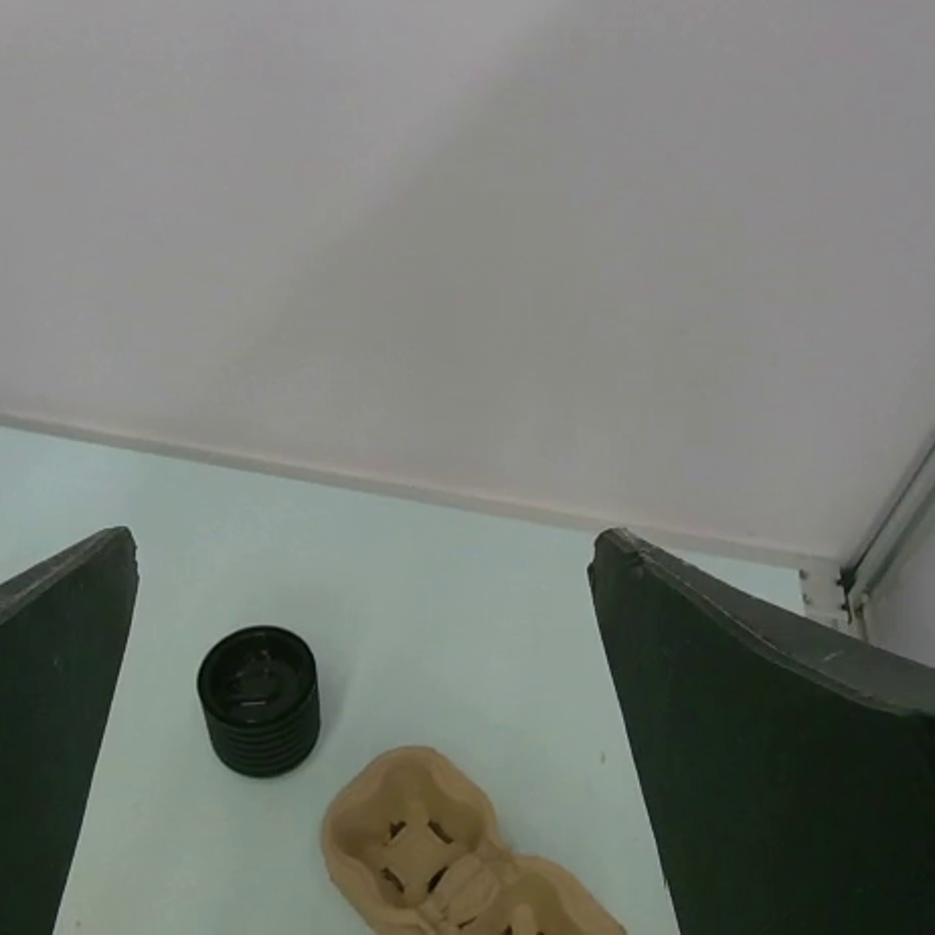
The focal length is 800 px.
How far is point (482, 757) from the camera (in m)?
0.632
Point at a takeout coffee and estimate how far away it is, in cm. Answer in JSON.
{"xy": [258, 701], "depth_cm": 60.3}
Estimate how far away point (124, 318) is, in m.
0.807
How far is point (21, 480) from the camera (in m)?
0.878
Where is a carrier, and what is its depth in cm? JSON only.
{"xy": [399, 832], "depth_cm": 55.6}
